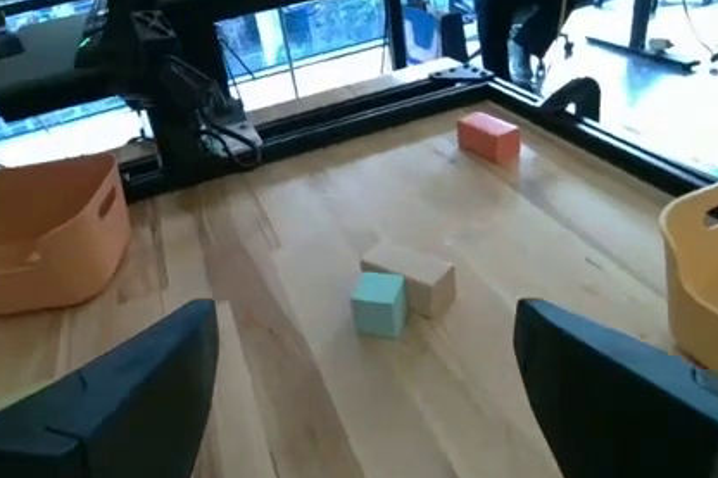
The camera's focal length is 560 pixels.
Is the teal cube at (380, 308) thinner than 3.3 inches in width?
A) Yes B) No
A
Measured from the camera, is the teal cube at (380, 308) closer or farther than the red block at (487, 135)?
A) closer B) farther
A
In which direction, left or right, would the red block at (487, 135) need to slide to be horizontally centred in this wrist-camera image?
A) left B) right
A
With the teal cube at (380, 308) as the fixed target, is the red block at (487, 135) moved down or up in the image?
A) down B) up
A
